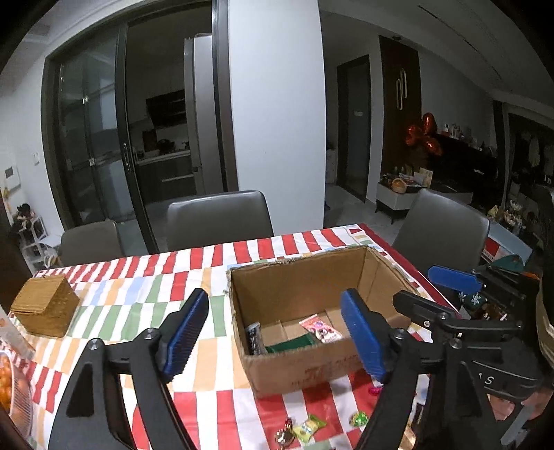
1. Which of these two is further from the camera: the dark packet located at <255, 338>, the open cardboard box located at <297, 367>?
The dark packet.
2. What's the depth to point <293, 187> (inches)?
55.9 inches.
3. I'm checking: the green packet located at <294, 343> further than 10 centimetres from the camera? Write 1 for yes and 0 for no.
1
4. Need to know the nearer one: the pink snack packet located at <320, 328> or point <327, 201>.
The pink snack packet located at <320, 328>.
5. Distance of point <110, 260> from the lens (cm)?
60.0 centimetres.
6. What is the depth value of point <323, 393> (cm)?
25.4 centimetres.
